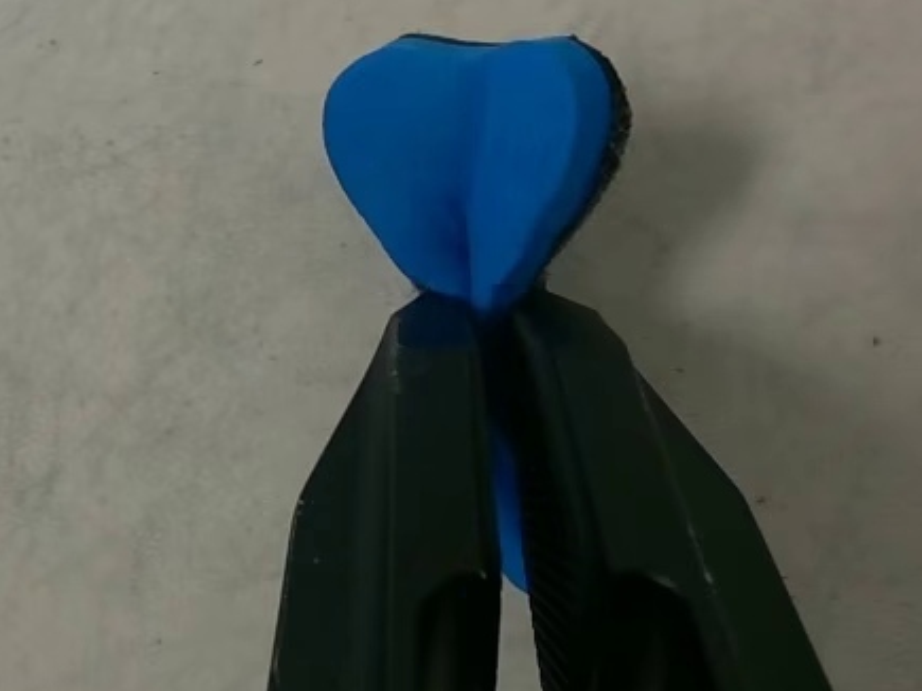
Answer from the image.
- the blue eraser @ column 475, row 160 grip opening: 1.2 inches.
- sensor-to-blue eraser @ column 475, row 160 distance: 3.6 inches.
